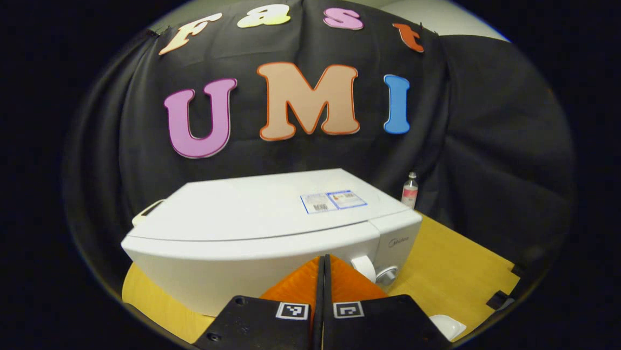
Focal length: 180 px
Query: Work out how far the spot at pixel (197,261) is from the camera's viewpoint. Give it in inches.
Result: ~4.4in.
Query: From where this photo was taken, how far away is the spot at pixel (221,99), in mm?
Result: ~461mm.
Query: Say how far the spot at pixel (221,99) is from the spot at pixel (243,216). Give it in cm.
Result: ~48.6cm.
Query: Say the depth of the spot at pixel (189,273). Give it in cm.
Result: ~11.3cm.
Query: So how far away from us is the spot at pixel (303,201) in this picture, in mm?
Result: ~219mm.
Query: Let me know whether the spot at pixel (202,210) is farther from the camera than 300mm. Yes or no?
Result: No.
